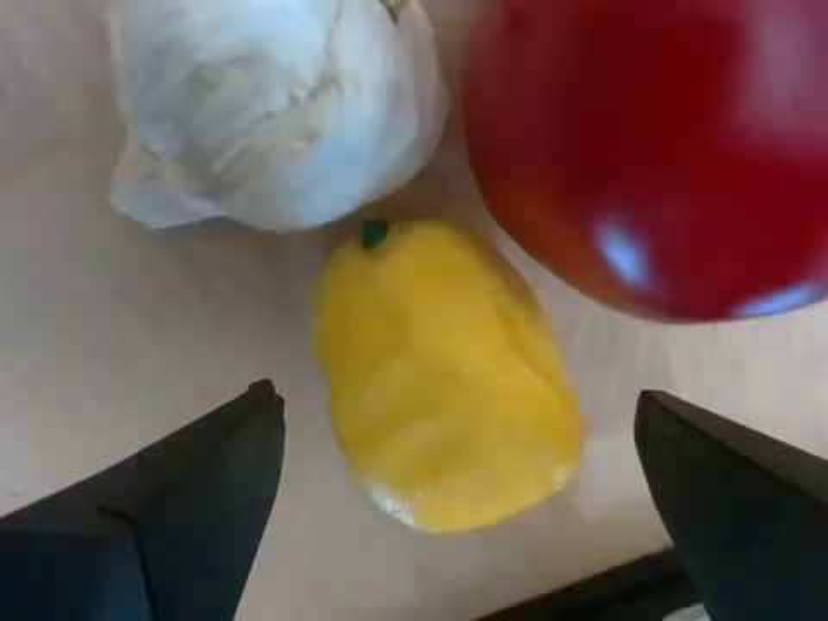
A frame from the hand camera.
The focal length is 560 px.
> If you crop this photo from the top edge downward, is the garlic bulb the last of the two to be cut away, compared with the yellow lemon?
no
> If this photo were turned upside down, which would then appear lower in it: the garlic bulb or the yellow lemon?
the garlic bulb
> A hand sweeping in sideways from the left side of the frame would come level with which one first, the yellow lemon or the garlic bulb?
the garlic bulb
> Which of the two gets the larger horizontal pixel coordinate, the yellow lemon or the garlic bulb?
the yellow lemon
